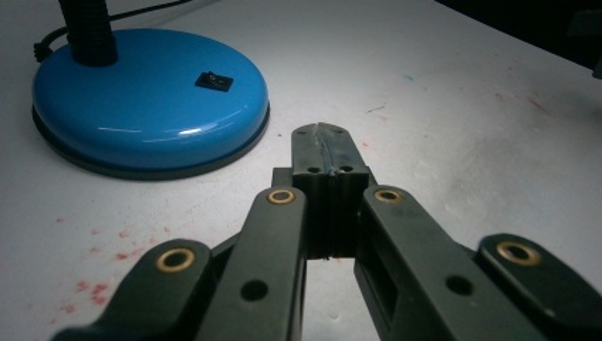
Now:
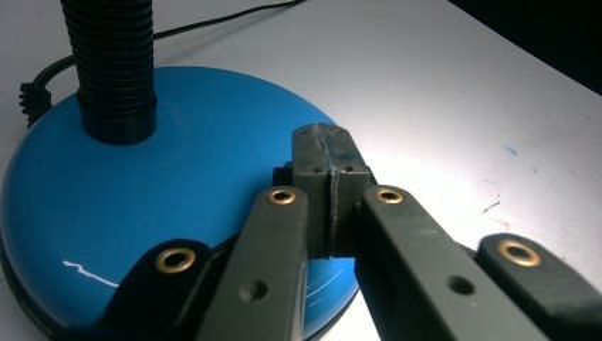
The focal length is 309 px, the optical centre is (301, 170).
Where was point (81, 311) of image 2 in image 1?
[79, 133]
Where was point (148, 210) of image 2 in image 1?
[113, 94]
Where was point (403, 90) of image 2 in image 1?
[322, 43]
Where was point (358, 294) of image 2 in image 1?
[256, 150]
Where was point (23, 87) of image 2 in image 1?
[35, 46]
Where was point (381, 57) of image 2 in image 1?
[308, 22]
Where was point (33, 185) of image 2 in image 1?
[48, 84]
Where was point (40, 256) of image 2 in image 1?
[56, 112]
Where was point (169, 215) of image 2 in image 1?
[126, 95]
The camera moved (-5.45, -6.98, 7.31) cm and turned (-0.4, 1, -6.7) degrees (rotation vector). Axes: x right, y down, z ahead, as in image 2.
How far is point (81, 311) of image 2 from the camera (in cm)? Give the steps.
Match in image 1: (79, 133)
Lens distortion: small
With the camera's turn undone = (79, 133) rotated by (0.4, -1, 6.7) degrees = (77, 104)
Parallax in y = 104 − 311 = -207 px
Pixels from centre = 104 − 170 = -66 px
Depth = (focal length × move down − pixels from centre × move ahead) / parallax = (309 × (-6.98) − (-66) × 7.31) / (-207) = (-2156.82 − (-482.46)) / (-207) = -1674.36 / (-207) = 8.1 cm
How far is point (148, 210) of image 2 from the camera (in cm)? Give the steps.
Match in image 1: (113, 94)
Lens distortion: small
With the camera's turn undone = (113, 94) rotated by (0.4, -1, 6.7) degrees = (116, 69)
Parallax in y = 69 − 210 = -141 px
Pixels from centre = 69 − 170 = -101 px
Depth = (focal length × move down − pixels from centre × move ahead) / parallax = (309 × (-6.98) − (-101) × 7.31) / (-141) = (-2156.82 − (-738.31)) / (-141) = -1418.51 / (-141) = 10.1 cm
